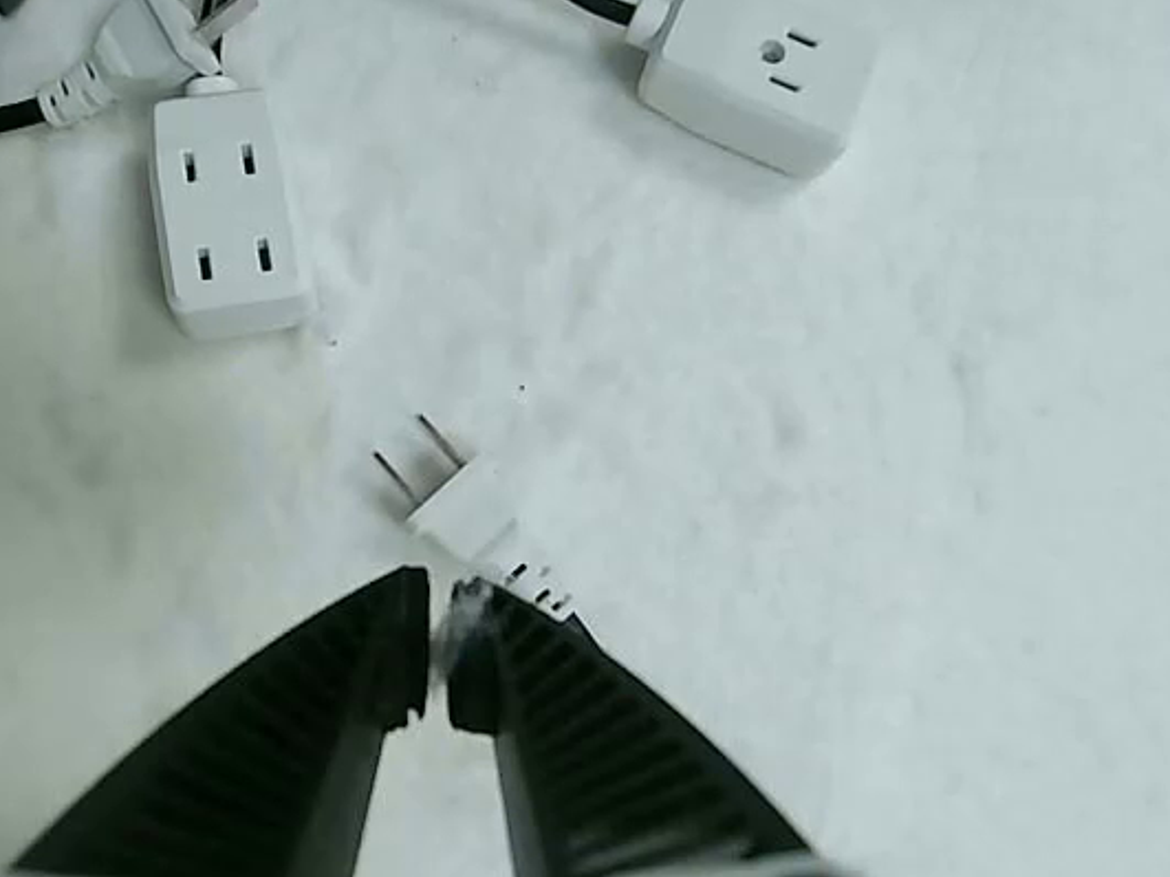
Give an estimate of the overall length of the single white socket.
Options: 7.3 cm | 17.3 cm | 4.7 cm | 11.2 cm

4.7 cm

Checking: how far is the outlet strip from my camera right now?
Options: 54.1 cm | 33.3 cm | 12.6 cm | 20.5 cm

20.5 cm

